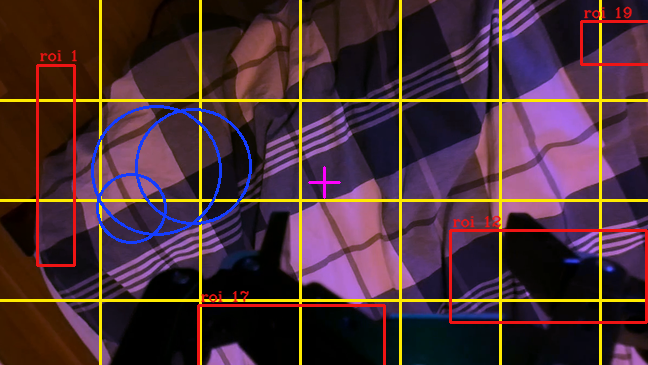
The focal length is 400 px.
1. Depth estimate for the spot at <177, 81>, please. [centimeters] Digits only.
48.3
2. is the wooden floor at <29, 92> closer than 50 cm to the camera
No
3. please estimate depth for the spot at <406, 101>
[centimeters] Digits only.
46.1
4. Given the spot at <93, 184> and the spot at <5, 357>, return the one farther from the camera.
spot at <5, 357>
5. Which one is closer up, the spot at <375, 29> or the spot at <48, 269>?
spot at <375, 29>
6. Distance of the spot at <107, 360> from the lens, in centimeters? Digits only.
58.5
